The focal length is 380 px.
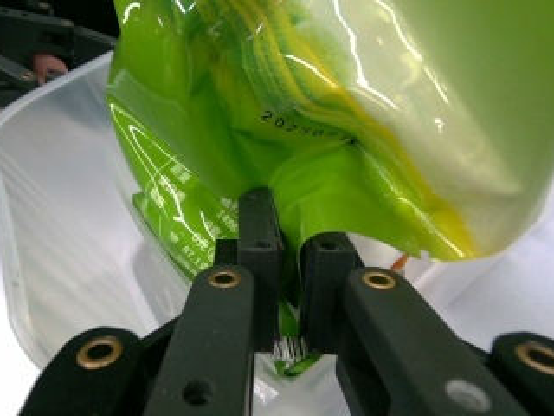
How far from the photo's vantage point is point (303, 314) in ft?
0.27

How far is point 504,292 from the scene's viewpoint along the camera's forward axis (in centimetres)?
14.6

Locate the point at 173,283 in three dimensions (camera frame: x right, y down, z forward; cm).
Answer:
(-5.1, 3.7, 18.2)

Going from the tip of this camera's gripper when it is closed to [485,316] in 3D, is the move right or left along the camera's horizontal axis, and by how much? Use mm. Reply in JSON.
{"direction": "right", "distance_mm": 75}

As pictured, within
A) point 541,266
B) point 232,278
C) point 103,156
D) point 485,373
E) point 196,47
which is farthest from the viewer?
point 103,156

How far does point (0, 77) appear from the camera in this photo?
174 millimetres

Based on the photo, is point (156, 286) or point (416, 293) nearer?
point (416, 293)

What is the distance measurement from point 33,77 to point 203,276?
0.555 feet

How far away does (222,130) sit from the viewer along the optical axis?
0.11 metres

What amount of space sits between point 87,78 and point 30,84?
5.2 cm

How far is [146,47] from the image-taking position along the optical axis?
11.3 centimetres

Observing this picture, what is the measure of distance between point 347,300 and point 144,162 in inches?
3.63

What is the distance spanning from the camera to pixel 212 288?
6.8 centimetres

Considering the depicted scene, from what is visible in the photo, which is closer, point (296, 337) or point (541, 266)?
point (296, 337)

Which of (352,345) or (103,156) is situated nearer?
(352,345)

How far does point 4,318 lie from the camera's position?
191 millimetres

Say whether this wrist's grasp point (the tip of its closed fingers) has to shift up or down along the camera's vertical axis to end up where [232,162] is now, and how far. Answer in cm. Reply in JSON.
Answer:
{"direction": "up", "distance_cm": 2.0}

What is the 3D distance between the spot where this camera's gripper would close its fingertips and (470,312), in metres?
0.08

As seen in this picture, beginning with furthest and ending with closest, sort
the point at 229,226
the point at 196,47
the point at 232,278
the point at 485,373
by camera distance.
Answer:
the point at 229,226 > the point at 196,47 > the point at 232,278 > the point at 485,373

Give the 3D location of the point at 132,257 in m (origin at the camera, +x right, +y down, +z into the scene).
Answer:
(-0.078, 0.027, 0.197)

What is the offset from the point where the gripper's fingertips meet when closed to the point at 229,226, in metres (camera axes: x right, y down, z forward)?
(-0.016, 0.000, 0.015)

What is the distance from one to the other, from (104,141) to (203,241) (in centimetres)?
8.0

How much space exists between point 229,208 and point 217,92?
0.04m

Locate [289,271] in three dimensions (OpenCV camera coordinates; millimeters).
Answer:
(3, 15, 90)

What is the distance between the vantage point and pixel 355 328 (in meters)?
0.07

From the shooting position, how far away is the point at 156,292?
18.0 centimetres
